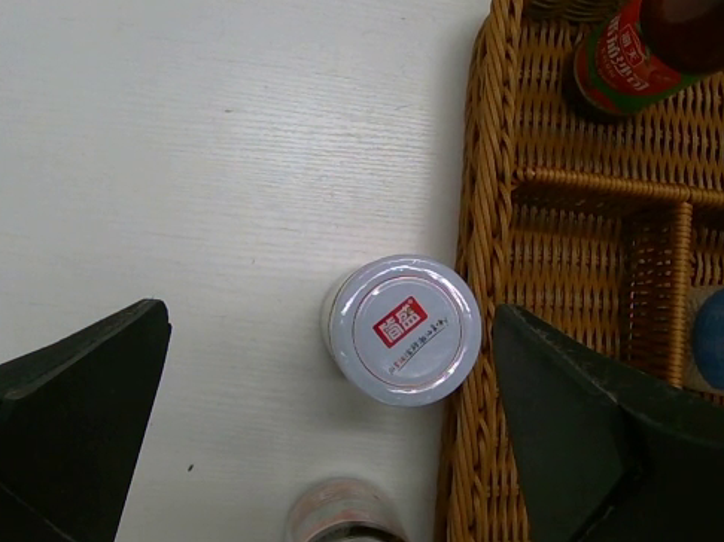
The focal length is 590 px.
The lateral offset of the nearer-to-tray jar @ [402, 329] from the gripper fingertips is 2.7 cm right.
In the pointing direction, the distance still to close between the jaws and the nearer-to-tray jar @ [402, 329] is 4.2 cm.
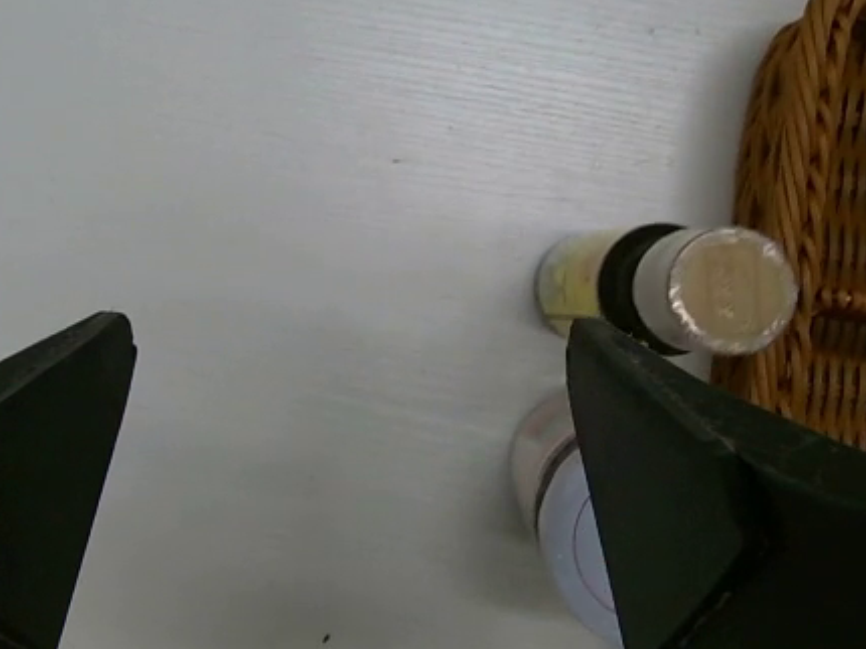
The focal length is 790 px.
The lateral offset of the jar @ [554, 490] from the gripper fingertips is 5.8 cm right.
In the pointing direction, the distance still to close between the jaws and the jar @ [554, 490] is 0.9 cm.
